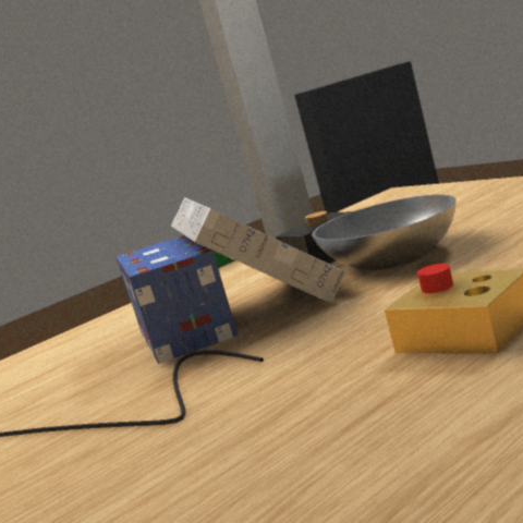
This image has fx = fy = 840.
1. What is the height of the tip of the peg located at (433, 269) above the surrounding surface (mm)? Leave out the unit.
14
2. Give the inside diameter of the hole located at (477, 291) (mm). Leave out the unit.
19
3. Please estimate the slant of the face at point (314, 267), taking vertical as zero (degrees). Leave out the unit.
0
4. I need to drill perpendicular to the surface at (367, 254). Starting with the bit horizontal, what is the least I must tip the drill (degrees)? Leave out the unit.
34
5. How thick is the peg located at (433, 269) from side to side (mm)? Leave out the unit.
24
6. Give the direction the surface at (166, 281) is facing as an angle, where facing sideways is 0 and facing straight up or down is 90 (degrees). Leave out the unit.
0
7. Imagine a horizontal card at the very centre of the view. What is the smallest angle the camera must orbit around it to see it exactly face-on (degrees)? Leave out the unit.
78
